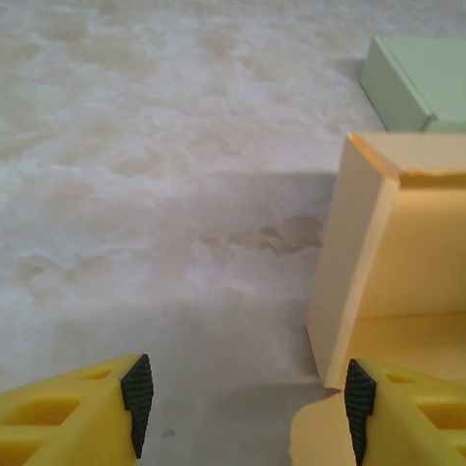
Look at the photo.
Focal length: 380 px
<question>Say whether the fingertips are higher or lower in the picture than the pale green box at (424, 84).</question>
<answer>lower</answer>
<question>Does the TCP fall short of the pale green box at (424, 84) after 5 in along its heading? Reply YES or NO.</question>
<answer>YES</answer>
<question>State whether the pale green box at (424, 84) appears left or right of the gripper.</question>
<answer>right</answer>
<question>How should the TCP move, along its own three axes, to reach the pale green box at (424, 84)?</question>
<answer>5.0 in right / 2.0 in up / 8.9 in forward</answer>
